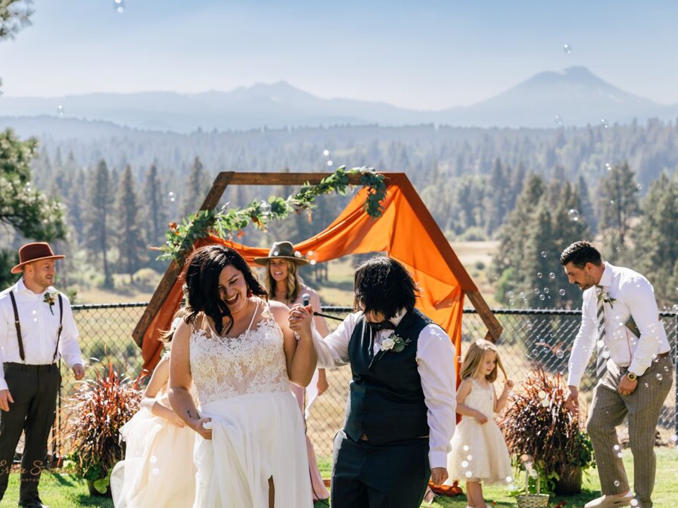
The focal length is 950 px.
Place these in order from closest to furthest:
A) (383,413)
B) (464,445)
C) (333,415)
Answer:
(383,413) < (464,445) < (333,415)

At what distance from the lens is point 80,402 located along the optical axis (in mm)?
7147

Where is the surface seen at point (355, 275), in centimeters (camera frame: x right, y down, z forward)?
(7, 9, 408)

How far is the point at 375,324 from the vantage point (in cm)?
410

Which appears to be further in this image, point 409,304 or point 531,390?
point 531,390

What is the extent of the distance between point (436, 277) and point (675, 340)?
3715 millimetres

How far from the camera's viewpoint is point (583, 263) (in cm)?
624

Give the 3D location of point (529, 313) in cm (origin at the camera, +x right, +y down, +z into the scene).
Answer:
(174, 55, 868)

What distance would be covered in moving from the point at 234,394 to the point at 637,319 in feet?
10.1

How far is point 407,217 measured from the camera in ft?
25.3

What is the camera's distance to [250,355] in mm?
4210

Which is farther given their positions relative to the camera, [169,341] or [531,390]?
[531,390]

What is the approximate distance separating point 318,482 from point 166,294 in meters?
1.90

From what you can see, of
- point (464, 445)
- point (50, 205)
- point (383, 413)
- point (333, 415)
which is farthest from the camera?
point (333, 415)

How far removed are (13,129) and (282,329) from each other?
1443cm

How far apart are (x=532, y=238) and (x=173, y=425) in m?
63.2

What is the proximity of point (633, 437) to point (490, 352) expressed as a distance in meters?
1.17

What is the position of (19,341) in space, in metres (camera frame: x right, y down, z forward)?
(-2.17, 0.59, 6.39)

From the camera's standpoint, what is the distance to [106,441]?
7009 millimetres

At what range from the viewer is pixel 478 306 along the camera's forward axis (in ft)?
24.6

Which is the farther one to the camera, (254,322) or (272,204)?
(272,204)

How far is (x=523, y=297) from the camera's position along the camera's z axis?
864 centimetres

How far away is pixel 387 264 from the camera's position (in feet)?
13.4
